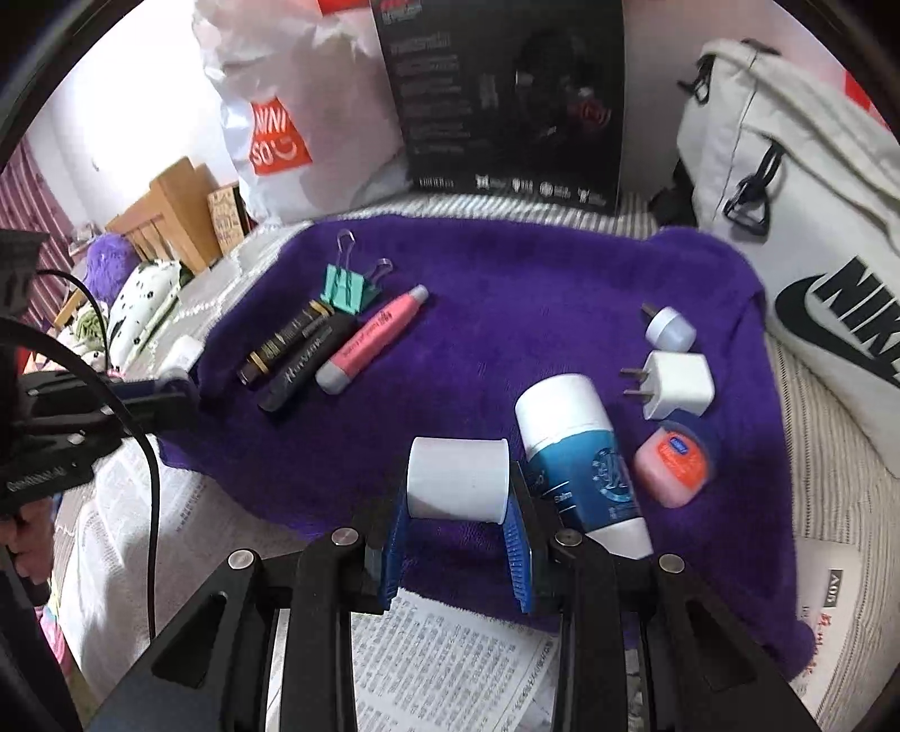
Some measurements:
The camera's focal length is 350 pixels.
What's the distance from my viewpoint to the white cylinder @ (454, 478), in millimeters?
103 millimeters

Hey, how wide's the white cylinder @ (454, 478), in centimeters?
3.1 centimeters

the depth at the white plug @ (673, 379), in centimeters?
13.3 centimeters

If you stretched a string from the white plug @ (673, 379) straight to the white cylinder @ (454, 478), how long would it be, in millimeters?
106 millimeters

